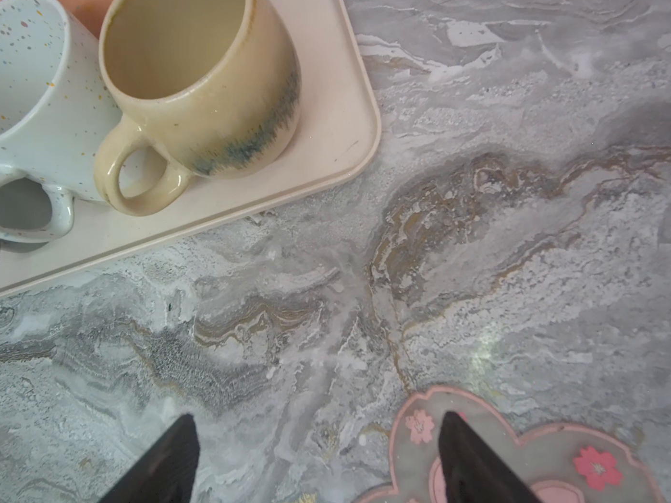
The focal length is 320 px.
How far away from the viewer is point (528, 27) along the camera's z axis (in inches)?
8.64

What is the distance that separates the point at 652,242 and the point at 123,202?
281mm

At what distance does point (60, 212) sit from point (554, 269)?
0.965 ft

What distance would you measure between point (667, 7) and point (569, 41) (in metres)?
0.06

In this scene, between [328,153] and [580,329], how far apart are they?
17.1 centimetres

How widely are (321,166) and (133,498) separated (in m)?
0.19

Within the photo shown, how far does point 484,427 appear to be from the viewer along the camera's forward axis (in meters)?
0.17

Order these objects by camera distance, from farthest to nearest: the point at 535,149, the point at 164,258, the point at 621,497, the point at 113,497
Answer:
1. the point at 164,258
2. the point at 535,149
3. the point at 621,497
4. the point at 113,497

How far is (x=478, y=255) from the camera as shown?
0.635ft

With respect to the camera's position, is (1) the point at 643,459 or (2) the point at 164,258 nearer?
(1) the point at 643,459

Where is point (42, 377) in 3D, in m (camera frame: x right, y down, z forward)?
(-0.212, 0.086, 0.222)

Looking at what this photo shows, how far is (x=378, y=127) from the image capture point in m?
0.20

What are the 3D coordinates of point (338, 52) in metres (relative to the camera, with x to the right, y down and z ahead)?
(0.002, -0.137, 0.236)

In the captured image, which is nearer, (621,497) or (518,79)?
(621,497)

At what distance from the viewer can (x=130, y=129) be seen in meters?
0.15

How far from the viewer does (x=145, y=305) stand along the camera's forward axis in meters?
0.22

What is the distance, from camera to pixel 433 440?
0.574 feet

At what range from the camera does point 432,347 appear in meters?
0.19

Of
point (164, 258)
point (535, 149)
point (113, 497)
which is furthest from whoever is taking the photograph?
point (164, 258)

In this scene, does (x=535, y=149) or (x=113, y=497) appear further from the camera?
(x=535, y=149)

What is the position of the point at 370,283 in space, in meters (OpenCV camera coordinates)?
(0.021, 0.018, 0.200)

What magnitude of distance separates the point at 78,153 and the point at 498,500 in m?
0.23

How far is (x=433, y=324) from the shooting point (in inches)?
7.44
